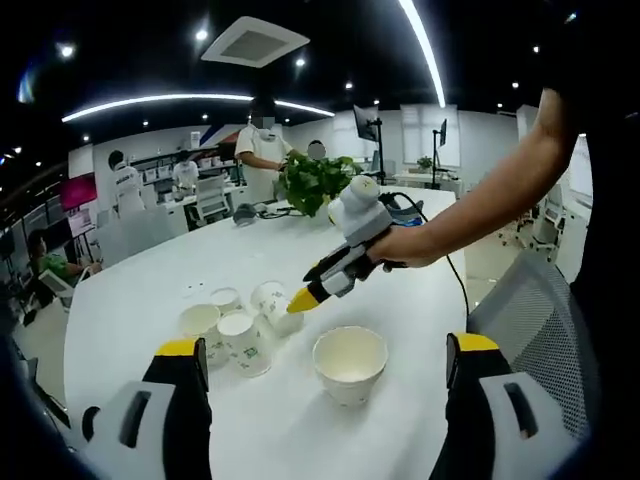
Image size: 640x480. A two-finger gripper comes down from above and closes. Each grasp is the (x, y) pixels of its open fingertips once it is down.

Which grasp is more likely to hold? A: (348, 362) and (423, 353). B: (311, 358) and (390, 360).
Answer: B

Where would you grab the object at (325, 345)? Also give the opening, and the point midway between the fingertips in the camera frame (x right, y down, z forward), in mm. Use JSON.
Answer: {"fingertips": [[310, 372], [390, 373]], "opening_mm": 90, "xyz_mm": [28, 150, 200]}

